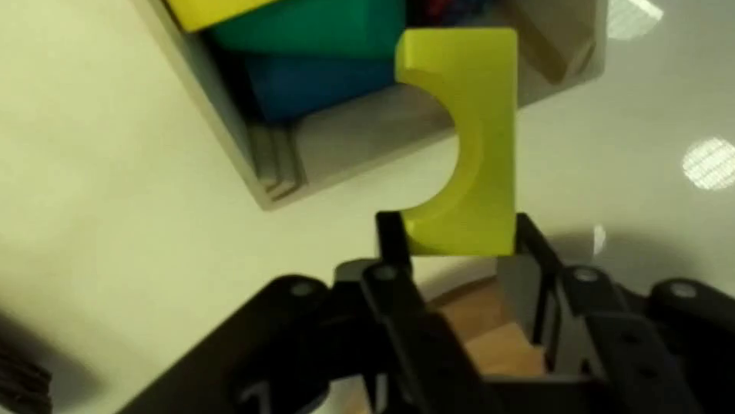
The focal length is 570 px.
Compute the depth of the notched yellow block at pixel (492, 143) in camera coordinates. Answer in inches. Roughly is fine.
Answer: 6
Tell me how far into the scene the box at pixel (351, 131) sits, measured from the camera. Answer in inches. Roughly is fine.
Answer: 8
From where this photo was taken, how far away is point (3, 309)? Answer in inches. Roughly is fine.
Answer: 11
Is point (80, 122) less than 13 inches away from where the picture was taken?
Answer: Yes
